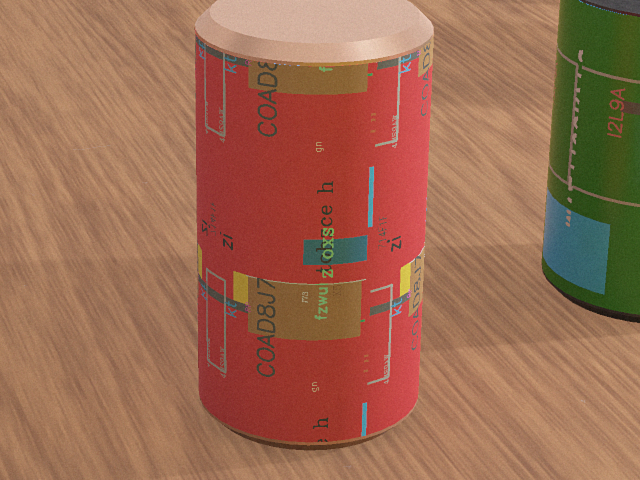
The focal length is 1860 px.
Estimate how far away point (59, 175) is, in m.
0.728
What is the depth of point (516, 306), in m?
0.626
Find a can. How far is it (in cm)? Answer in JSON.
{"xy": [311, 216], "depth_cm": 50.1}
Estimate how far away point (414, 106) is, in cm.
50.4
